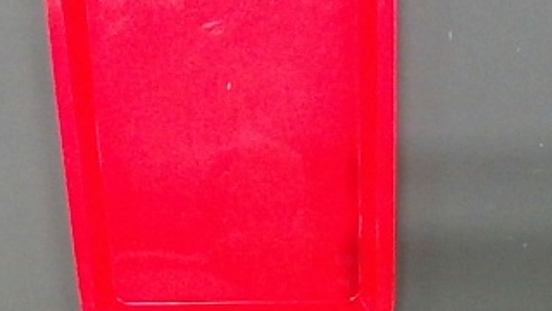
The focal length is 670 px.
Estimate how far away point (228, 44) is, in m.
0.537
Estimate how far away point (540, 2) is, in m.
0.509
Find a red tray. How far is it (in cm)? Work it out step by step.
Position in the image: (223, 66)
Endpoints: (62, 135), (394, 135)
Size in the image = 394 - 62 = 332 px
True size ≈ 26.5 cm
Depth = focal length × true size / size in the image = 670 × 26.5 / 332 = 53.5 cm
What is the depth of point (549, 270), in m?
0.559
